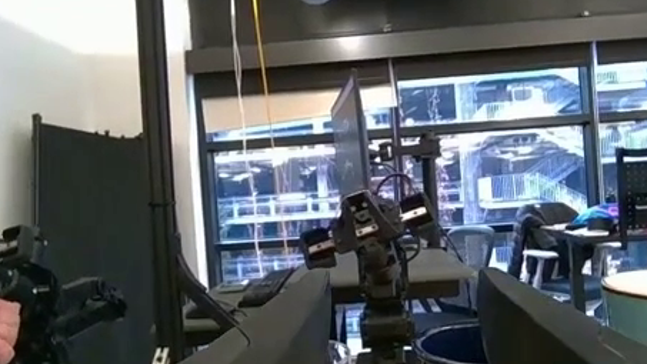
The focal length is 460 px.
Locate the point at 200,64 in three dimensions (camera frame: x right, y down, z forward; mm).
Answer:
(-977, -937, 3867)

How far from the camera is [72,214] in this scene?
3.112m

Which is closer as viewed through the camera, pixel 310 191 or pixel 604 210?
pixel 604 210

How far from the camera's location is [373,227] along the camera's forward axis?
61.3cm

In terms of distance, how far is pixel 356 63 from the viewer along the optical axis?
3.775 metres

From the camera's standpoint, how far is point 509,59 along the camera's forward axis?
11.935ft

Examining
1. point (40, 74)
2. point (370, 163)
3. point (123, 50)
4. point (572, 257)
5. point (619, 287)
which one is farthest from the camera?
point (123, 50)

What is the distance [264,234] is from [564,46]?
284.8 cm

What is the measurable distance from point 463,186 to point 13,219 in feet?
10.184

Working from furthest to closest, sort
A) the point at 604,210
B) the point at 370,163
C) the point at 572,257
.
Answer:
the point at 572,257, the point at 604,210, the point at 370,163

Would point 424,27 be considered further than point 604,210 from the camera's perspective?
Yes

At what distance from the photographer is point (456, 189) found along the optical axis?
3673 mm

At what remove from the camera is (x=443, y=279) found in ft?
3.577

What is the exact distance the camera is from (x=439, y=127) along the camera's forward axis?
369.8cm

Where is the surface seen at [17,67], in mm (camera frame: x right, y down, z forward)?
(-1905, -710, 3093)

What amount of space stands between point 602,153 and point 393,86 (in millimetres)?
1757

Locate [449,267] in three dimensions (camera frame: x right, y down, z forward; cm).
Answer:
(34.2, 23.3, 121.9)

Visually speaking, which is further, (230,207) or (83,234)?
(230,207)

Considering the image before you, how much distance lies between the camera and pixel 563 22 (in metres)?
3.525

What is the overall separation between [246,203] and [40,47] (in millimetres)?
1733

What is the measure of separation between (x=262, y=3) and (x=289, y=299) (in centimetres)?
402.6

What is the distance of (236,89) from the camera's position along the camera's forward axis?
12.689ft

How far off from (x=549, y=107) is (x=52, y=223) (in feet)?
11.941
